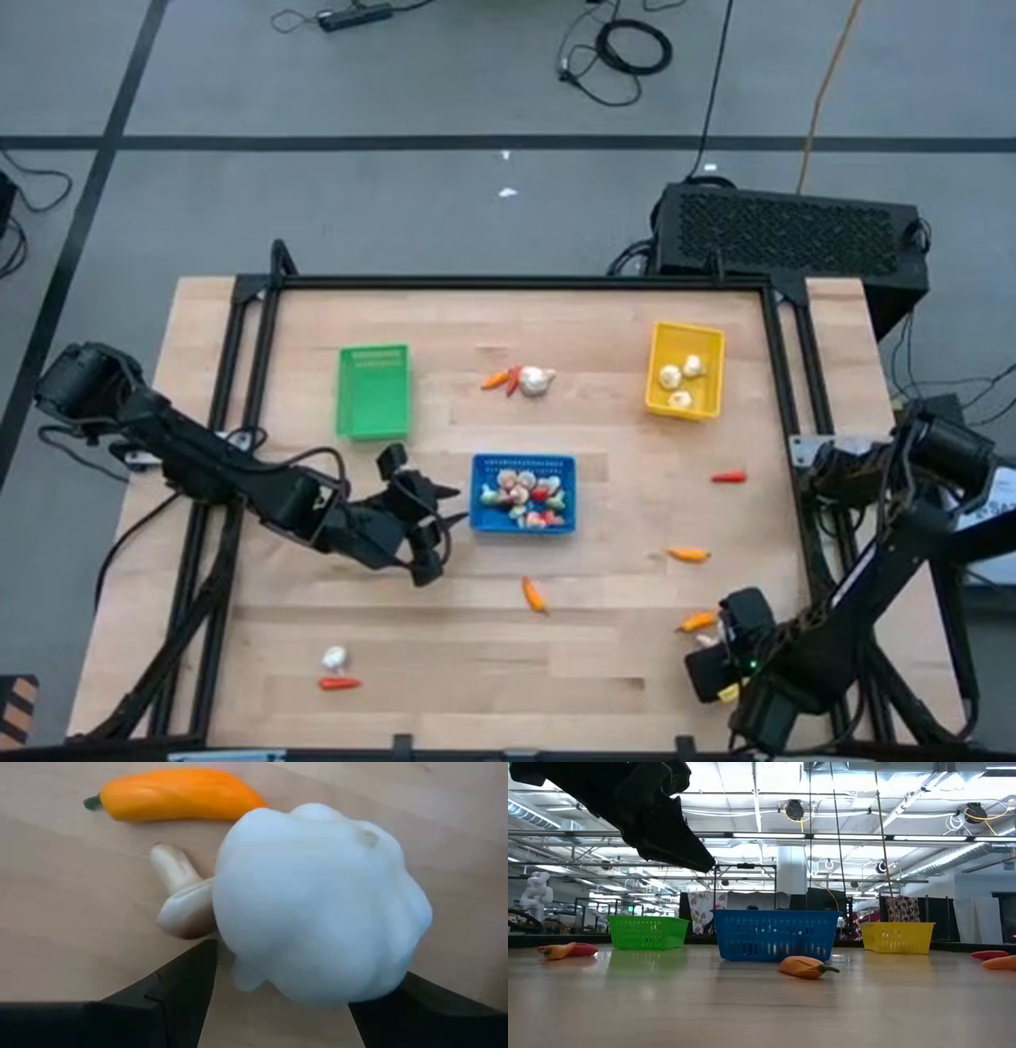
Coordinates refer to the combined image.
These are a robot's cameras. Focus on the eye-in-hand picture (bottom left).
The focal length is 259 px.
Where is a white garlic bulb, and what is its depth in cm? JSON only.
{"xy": [317, 905], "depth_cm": 5.9}
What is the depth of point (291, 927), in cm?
6.0
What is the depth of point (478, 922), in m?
0.104
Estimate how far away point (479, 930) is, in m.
0.105
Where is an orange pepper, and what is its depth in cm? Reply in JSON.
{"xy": [178, 796], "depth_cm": 8.3}
